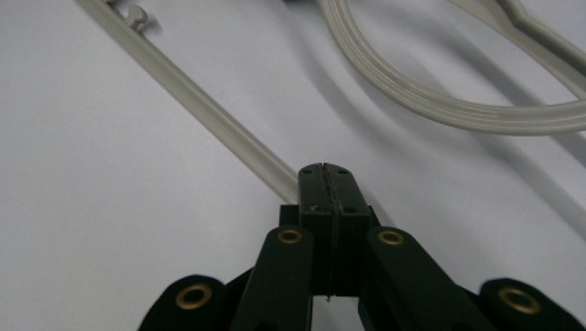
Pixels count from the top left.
**Farther one, the surface at (246, 240) or the surface at (195, 106)?**
The surface at (195, 106)

**What is the distance between the surface at (195, 106) and the surface at (260, 146), measured point to point, in millimeters? No need to be exact.**
Approximately 39 millimeters

**Could you figure out which of the surface at (516, 217) and the surface at (481, 58) is farther away?**
The surface at (481, 58)

**distance from the surface at (481, 58) to the surface at (398, 192), in millimeters? No need to be exact.**
Approximately 87 millimeters

**Tell me how far into the scene the surface at (260, 146) sits, measured from the camera. In millimeters, please. No need to be exact.**
Approximately 127 millimeters

**How far does the camera sit from the surface at (178, 195), in millimeters? No need to be exact.**
Approximately 121 millimeters

